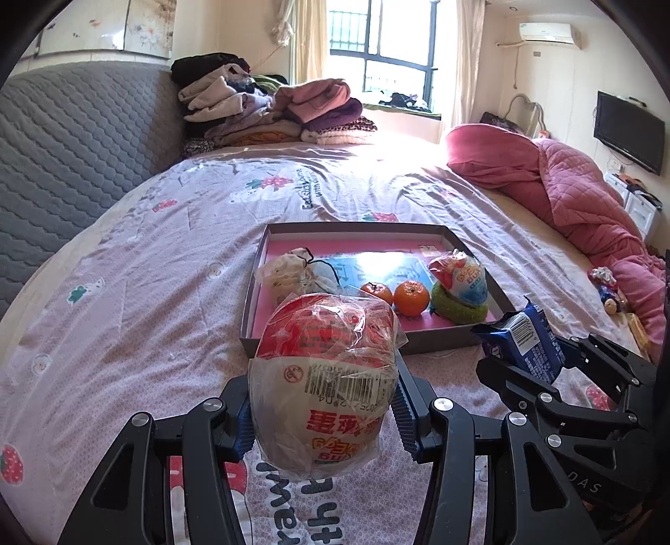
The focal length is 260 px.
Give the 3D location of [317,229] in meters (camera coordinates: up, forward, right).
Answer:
(0.090, 0.398, -0.022)

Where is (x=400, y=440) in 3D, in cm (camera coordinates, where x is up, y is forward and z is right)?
(-11.9, 17.2, 5.4)

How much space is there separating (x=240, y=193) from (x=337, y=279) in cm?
37.6

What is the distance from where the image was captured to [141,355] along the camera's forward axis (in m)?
0.217

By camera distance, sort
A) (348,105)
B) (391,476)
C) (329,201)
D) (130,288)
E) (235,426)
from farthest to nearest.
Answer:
1. (348,105)
2. (329,201)
3. (130,288)
4. (391,476)
5. (235,426)

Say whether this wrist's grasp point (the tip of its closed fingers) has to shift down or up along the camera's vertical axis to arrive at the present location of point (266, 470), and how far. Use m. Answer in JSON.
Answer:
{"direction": "down", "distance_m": 0.098}

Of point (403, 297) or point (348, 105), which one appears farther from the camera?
point (348, 105)

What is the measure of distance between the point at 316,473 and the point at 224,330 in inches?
8.46

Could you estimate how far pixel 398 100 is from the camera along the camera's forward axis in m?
2.389

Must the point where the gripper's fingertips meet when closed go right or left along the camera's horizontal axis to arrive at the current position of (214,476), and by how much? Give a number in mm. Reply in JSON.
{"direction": "left", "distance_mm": 28}

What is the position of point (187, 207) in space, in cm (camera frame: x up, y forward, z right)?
(17.3, 48.0, -31.0)

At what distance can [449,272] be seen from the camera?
0.268 meters

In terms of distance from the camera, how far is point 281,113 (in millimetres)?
1077

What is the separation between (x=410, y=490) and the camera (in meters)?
0.141

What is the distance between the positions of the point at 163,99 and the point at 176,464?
4.502ft

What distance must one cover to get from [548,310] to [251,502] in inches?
16.82

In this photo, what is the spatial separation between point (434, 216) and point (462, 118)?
2735mm

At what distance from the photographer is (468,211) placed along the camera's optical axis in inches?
21.35

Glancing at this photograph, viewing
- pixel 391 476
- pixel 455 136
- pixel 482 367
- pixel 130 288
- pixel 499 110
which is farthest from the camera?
pixel 499 110

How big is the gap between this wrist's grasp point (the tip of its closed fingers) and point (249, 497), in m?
0.129

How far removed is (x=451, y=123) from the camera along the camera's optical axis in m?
2.240

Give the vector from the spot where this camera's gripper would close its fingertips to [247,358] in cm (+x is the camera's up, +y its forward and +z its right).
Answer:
(-3.3, 10.2, -8.0)

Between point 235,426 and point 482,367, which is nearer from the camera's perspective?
point 235,426

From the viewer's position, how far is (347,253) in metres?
0.376

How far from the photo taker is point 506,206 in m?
0.632

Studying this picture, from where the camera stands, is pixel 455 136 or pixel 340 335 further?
pixel 455 136

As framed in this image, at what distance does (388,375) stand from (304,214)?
1.412 feet
